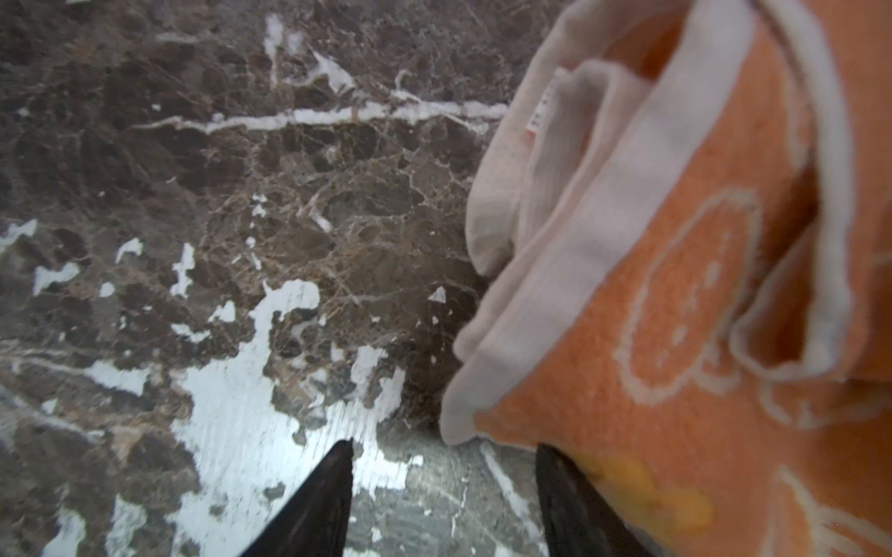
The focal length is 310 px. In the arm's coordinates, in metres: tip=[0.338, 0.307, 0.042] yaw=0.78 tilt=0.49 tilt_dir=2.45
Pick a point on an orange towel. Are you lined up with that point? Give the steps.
Orange towel: at (673, 341)
Going straight down, the gripper lands at: (444, 415)
Offset right in the image ≈ 0.057 m
Offset up in the image ≈ 0.036 m
Image right, in the arm's axes = (cos(yaw), sin(yaw)) = (cos(0.78), sin(0.78)) = (0.711, 0.703)
Image up, in the arm's axes = (-sin(yaw), cos(yaw)) = (-0.703, 0.711)
Move = offset right * image right + offset up * image up = 0.057 * (0.711, 0.703) + 0.036 * (-0.703, 0.711) = (0.015, 0.066) m
Target = tip + move = (0.338, 0.307) + (0.015, 0.066) = (0.353, 0.373) m
Length of the move = sqrt(0.015^2 + 0.066^2) = 0.068 m
Lined up (within 0.02 m)? 0.068 >= 0.02, so no
